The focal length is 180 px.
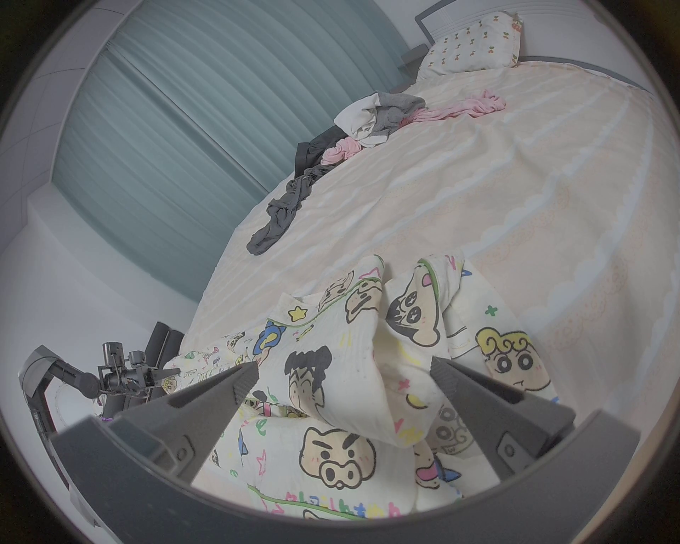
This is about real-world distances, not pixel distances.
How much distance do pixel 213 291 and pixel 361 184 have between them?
2.227 ft

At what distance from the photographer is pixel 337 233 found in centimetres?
27.6

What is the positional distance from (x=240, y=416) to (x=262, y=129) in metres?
1.60

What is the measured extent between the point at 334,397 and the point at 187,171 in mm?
1845

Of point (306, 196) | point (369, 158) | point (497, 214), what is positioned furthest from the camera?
point (306, 196)

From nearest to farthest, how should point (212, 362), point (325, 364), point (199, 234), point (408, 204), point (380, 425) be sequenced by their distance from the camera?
point (380, 425), point (325, 364), point (408, 204), point (212, 362), point (199, 234)

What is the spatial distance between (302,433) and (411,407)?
0.227 feet

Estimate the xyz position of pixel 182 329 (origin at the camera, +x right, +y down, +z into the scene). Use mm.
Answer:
(-1746, 634, 1602)

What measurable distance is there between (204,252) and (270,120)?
137.8 centimetres

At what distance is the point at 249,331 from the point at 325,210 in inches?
10.37

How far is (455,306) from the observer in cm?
11.6

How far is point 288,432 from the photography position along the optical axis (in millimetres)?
97

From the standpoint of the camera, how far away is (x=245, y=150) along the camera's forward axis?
1146 mm

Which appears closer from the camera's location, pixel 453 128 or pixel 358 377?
pixel 358 377

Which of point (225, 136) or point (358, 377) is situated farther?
point (225, 136)

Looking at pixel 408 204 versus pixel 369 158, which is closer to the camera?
pixel 408 204

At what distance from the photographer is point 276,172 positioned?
1315 mm

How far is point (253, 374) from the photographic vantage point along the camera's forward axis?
0.282 ft

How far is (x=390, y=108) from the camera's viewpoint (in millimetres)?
375

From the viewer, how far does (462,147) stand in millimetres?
198

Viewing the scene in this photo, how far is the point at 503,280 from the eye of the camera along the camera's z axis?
10.2 centimetres

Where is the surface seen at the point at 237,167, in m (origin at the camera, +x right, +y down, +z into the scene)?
(-0.800, -0.827, 1.213)

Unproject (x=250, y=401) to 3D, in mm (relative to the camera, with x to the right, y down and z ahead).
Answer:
(-98, 141, 164)
